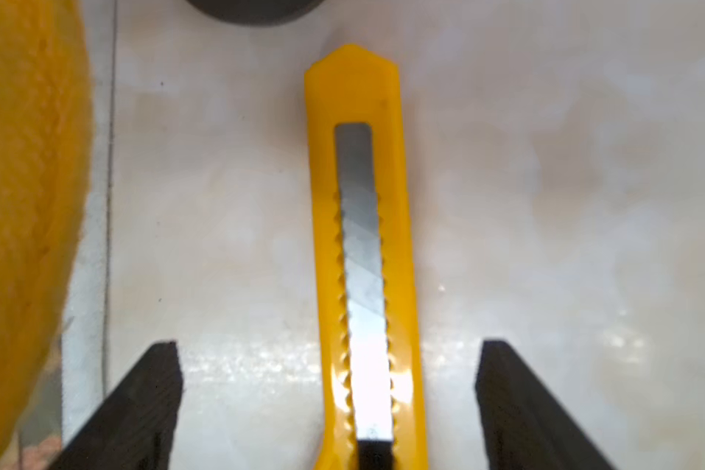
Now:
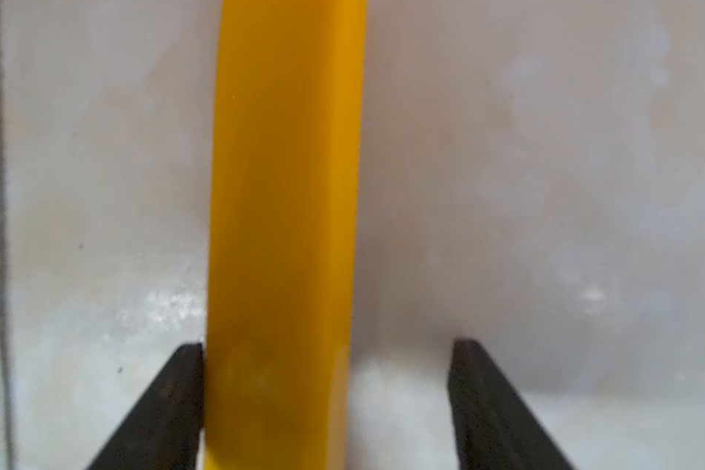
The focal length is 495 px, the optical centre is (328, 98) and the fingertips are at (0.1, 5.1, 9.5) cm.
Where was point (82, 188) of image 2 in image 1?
[161, 259]
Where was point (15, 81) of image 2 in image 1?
[120, 188]
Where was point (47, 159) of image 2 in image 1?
[139, 240]
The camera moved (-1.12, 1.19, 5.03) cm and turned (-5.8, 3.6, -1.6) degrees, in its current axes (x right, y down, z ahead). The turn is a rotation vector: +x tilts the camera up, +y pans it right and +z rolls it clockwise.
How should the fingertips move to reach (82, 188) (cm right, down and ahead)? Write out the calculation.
Same point in image 1: (161, 259)
Lens distortion: small
Without the rotation = (161, 259) rotated by (5.8, -3.6, 1.6) degrees = (127, 203)
Disparity in x = 127 − 82 = 45 px
Pixels from centre = 127 − 328 = -201 px
Depth = (focal length × move right − pixels from centre × move ahead) ÷ disparity = (495 × (-1.12) − (-201) × 5.03) ÷ 45 = (-554.4 − (-1011.03)) ÷ 45 = 456.63 ÷ 45 = 10.1 cm
Right of the camera = (x − centre x) × depth ÷ focal length = (82 − 328) × 10.1 ÷ 495 = -5.0 cm
Down from the camera = (y − centre y) × depth ÷ focal length = (188 − 98) × 10.1 ÷ 495 = 1.8 cm
From the fingertips = (right, down, depth) − fingertips = (-5.0, 1.8, 10.1) − (0.1, 5.1, 9.5) = (-5.1, -3.3, 0.6) cm
Between the fingers? no
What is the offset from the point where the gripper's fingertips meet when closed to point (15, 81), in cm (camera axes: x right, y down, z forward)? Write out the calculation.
Same point in image 1: (120, 188)
Lens distortion: small
Without the rotation = (120, 188) rotated by (5.8, -3.6, 1.6) degrees = (84, 132)
Disparity in x = 84 − 15 = 69 px
Pixels from centre = 84 − 328 = -244 px
Depth = (focal length × move right − pixels from centre × move ahead) ÷ disparity = (495 × (-1.12) − (-244) × 5.03) ÷ 69 = (-554.4 − (-1227.32)) ÷ 69 = 672.92 ÷ 69 = 9.8 cm
Right of the camera = (x − centre x) × depth ÷ focal length = (15 − 328) × 9.8 ÷ 495 = -6.2 cm
Down from the camera = (y − centre y) × depth ÷ focal length = (81 − 98) × 9.8 ÷ 495 = -0.3 cm
From the fingertips = (right, down, depth) − fingertips = (-6.2, -0.3, 9.8) − (0.1, 5.1, 9.5) = (-6.3, -5.4, 0.3) cm
Between the fingers? no
